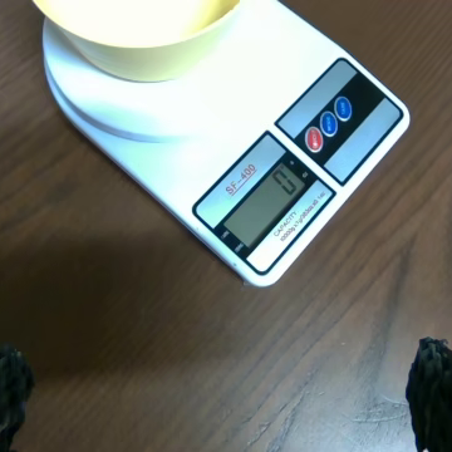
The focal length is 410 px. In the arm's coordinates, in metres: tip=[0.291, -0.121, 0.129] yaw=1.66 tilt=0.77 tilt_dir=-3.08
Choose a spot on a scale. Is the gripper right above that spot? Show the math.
Scale: at (251, 139)
Where the gripper would land: (214, 364)
Offset right in the image ≈ 0.020 m
Offset up in the image ≈ 0.125 m
Image right, in the arm's axes = (cos(yaw), sin(yaw)) = (cos(1.66), sin(1.66)) = (-0.089, 0.996)
Image up, in the arm's axes = (-sin(yaw), cos(yaw)) = (-0.996, -0.089)
Move = offset right · image right + offset up · image up = 0.020 · (-0.089, 0.996) + 0.125 · (-0.996, -0.089) = (-0.126, 0.009) m
Goal = tip + move = (0.291, -0.121) + (-0.126, 0.009) = (0.165, -0.112) m
Length of the move = √((-0.126)² + 0.009²) = 0.126 m
Lined up (within 0.02 m)? 0.126 ≥ 0.02, so no
